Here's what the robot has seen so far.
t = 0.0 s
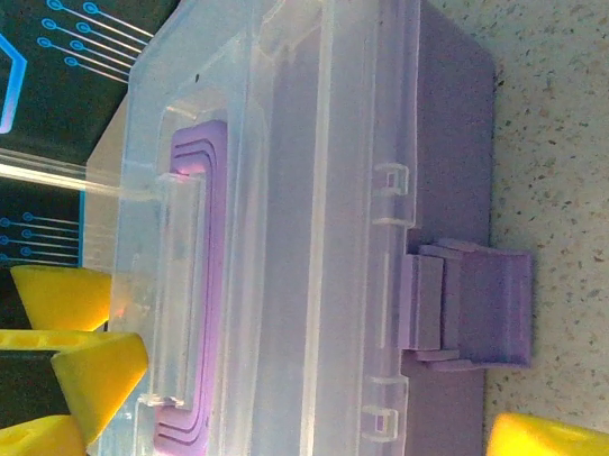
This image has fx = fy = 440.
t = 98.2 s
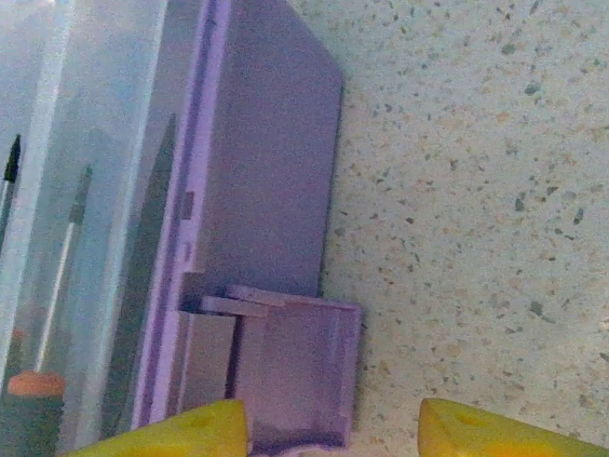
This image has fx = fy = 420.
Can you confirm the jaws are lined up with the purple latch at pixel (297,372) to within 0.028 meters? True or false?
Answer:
True.
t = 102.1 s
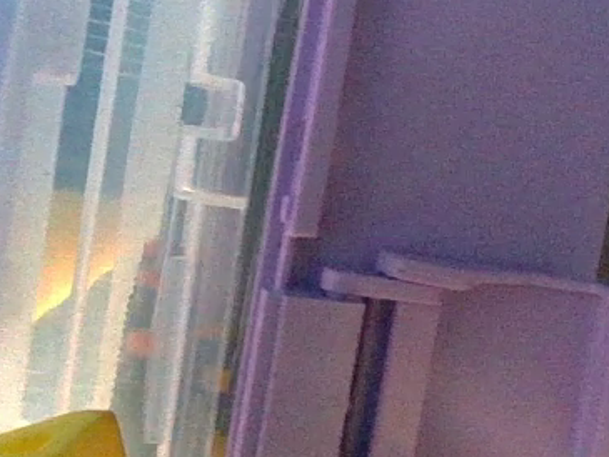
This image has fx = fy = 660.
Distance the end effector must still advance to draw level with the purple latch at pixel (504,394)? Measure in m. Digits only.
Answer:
0.012
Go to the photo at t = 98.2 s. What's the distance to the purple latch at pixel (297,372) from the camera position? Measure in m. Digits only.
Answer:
0.126
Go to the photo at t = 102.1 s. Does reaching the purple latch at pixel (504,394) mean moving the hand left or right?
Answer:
right
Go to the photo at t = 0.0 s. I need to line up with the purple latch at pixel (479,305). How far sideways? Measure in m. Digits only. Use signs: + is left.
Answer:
-0.075
